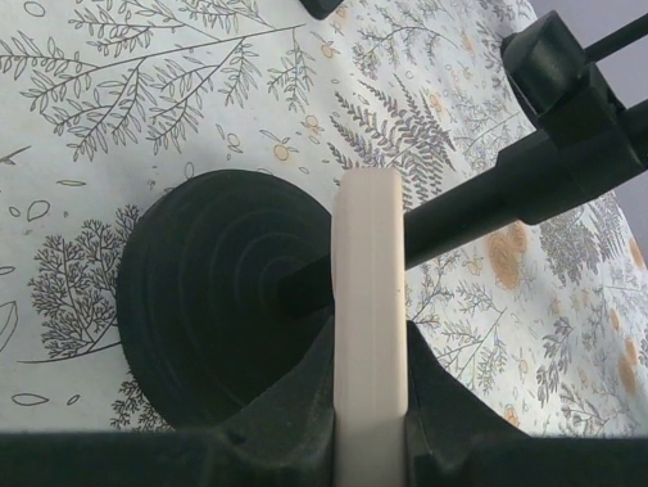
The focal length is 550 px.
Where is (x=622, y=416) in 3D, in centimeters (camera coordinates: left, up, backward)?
(-26.4, -15.3, -45.5)

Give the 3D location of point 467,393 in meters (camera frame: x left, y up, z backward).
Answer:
(-0.025, -0.026, -0.091)

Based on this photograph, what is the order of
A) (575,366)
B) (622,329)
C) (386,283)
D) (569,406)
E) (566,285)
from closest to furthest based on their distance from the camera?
1. (386,283)
2. (569,406)
3. (575,366)
4. (566,285)
5. (622,329)

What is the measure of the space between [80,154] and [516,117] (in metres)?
0.41

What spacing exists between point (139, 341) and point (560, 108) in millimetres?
140

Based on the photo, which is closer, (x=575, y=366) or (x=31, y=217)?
(x=31, y=217)

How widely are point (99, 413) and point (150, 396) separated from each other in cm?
1.6

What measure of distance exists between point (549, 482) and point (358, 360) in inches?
2.29

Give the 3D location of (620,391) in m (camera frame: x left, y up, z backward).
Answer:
(-0.270, -0.134, -0.471)

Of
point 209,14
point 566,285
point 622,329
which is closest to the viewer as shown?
point 209,14

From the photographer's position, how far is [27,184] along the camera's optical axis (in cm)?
18.0

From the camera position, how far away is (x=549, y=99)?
0.12 m

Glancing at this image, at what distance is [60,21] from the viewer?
208 millimetres

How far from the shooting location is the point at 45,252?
176 millimetres

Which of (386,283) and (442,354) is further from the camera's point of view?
(442,354)

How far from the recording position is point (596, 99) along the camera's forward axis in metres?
0.12

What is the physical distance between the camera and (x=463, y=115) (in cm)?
42.2

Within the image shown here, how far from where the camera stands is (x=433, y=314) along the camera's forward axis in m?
0.31

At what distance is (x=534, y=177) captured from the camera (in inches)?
5.36

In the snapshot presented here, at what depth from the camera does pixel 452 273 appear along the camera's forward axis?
1.099ft

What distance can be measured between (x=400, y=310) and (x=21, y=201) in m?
0.14

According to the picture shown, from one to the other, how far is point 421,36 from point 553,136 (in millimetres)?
313

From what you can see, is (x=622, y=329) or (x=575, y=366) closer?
(x=575, y=366)
